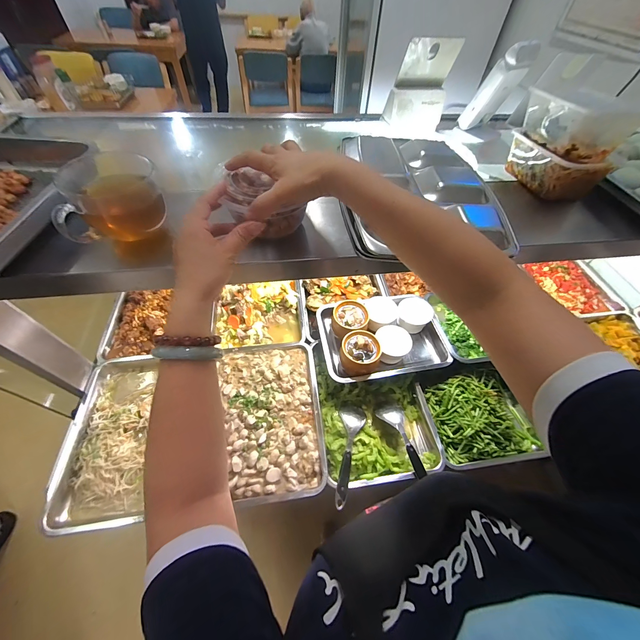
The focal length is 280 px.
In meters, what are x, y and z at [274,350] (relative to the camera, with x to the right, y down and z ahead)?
(-0.133, 0.088, 0.802)

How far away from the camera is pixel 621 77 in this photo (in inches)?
36.83

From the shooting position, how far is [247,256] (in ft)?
1.348

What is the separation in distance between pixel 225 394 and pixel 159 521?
46.5 cm

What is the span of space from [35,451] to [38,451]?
0.47 inches

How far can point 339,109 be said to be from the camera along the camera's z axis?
2048mm

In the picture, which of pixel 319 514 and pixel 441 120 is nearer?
pixel 441 120

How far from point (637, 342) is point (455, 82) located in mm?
1694

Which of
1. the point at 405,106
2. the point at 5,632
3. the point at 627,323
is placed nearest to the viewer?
the point at 405,106

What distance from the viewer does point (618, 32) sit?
97.9cm

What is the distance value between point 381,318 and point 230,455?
540mm

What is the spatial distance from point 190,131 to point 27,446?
5.391ft

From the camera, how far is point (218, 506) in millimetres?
286

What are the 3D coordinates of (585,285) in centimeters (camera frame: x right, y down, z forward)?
(101.8, -13.3, 105.4)

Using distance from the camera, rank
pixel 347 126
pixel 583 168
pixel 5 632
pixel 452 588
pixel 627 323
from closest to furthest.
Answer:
pixel 452 588 < pixel 583 168 < pixel 347 126 < pixel 627 323 < pixel 5 632

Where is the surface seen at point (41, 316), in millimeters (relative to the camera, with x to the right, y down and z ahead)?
(-792, -11, 784)

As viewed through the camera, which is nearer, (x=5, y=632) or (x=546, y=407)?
(x=546, y=407)

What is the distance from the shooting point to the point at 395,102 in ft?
2.004

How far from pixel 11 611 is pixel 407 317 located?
1847mm

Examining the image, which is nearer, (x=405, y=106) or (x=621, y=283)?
(x=405, y=106)

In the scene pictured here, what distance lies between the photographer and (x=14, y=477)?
124.5 cm

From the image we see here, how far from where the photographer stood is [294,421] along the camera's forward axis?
687mm

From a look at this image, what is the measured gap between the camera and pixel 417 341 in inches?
32.34
